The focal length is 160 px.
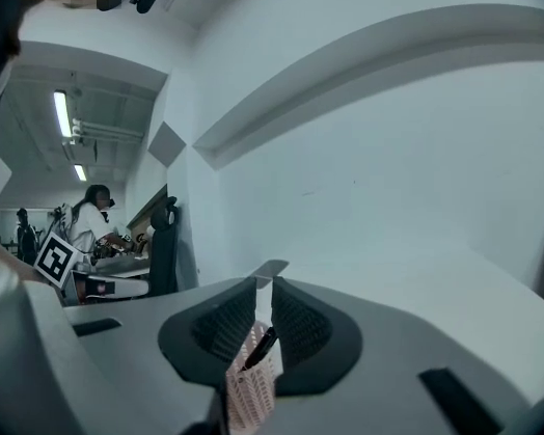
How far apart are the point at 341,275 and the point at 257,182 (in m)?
0.55

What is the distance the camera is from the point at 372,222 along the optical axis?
476mm

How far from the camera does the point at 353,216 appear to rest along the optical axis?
0.51 metres

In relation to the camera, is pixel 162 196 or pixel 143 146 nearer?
pixel 162 196

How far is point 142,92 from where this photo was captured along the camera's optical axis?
1582 millimetres

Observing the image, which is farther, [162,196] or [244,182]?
[162,196]

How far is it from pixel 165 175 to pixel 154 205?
96.3 cm

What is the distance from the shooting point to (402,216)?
416 mm

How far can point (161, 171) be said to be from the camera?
1.37 metres

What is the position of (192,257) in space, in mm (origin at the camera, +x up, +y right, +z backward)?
(-231, -437, -807)

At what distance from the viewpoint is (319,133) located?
54.6 centimetres

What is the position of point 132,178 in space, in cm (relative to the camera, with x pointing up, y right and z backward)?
(88.5, -340.7, -296.3)

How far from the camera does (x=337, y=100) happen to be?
0.48 m

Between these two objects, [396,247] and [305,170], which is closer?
[396,247]

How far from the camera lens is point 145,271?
0.97 meters

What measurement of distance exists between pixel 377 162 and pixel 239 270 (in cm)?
85.5

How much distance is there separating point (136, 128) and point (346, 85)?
3.79 meters
